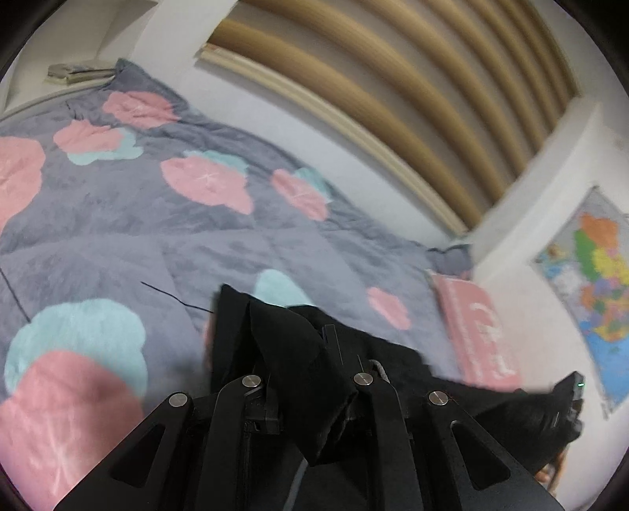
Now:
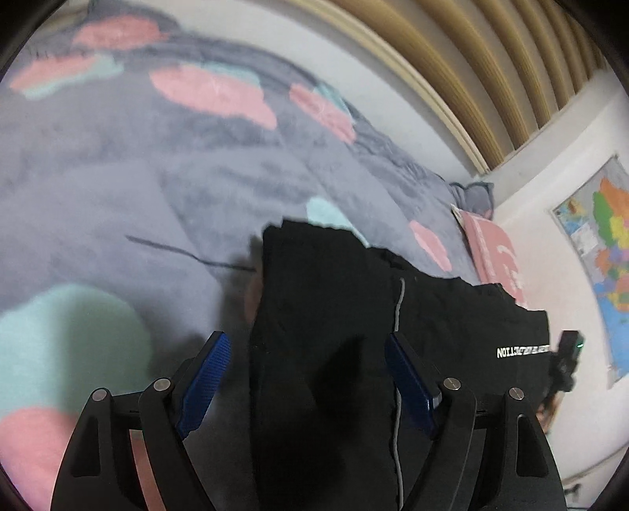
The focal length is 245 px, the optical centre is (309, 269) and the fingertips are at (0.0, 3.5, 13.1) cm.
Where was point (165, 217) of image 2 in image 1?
[163, 274]
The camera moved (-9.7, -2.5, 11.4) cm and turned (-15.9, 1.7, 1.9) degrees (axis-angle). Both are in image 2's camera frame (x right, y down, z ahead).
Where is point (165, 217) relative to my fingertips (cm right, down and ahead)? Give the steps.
In image 1: (163, 274)
Lens distortion: too large to triangulate
Depth: about 17.0 cm
Right of the camera: about -11.7 cm
Down from the camera: about -4.2 cm
Offset = (right, down, depth) - fingertips = (-11.7, -4.2, 17.0) - (0.0, 3.5, 13.1) = (-11.7, -7.7, 3.9) cm
Between the fingers? no
